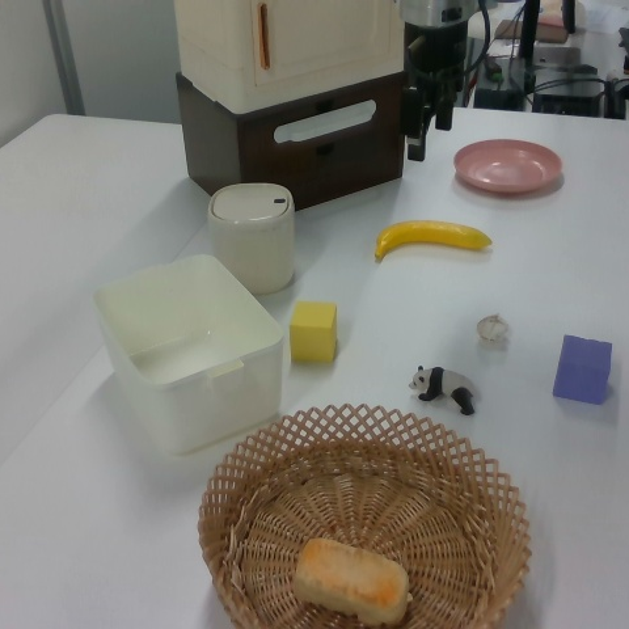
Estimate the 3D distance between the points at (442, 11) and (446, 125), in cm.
19.9
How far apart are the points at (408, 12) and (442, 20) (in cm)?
4.1
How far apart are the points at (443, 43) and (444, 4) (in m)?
0.048
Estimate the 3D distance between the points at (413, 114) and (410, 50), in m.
0.076
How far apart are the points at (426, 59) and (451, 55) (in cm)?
2.9
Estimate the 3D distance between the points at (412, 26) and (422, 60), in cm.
4.3
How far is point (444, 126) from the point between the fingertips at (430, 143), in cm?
4.5
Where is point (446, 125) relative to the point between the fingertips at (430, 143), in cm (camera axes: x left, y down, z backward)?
-2.6, -2.9, -2.2
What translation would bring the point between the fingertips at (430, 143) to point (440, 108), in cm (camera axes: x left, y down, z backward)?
-1.6, -5.0, -1.1
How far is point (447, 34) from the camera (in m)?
0.932
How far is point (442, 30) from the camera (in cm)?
93.9
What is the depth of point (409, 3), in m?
0.920
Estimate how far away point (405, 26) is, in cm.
96.0
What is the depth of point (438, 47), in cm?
94.1
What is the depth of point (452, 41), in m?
0.939
